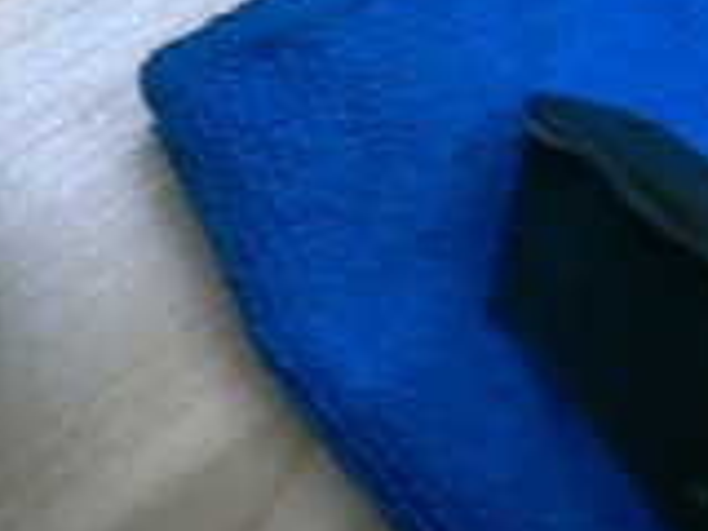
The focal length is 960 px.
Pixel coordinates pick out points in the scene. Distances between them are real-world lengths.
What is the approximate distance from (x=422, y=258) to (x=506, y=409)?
1.6cm

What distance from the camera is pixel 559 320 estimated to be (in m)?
0.089

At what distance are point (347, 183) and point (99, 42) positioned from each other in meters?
0.037

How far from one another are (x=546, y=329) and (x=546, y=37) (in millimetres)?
34

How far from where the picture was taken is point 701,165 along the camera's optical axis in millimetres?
86

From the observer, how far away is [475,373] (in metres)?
0.095

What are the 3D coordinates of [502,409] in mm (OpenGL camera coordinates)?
(13, -13, -95)

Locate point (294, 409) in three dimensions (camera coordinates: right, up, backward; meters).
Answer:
(-0.006, -0.014, -0.099)

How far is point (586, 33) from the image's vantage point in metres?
0.108

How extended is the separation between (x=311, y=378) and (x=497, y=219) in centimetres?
2.4

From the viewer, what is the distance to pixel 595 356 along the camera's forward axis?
86 millimetres

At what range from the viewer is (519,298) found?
9.4 cm

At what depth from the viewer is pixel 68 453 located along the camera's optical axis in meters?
0.097

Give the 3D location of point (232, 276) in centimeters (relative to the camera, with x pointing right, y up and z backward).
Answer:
(-1.2, -0.1, -9.5)

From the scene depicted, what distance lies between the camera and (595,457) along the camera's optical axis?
95 mm

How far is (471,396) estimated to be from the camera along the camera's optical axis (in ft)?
0.310

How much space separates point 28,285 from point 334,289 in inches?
1.32

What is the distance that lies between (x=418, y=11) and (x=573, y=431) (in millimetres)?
44
